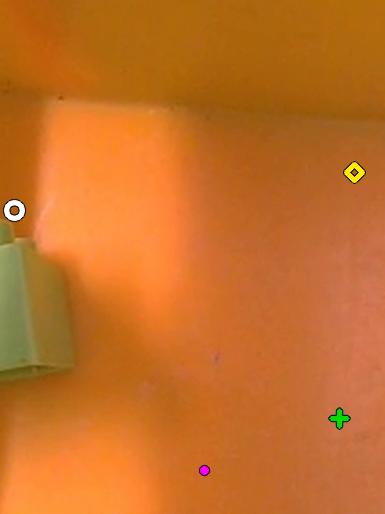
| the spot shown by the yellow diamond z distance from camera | 0.151 m. |
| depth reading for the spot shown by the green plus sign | 0.144 m. |
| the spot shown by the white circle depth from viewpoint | 0.152 m. |
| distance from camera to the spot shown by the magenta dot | 0.143 m. |
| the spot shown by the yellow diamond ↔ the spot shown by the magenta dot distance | 0.065 m. |
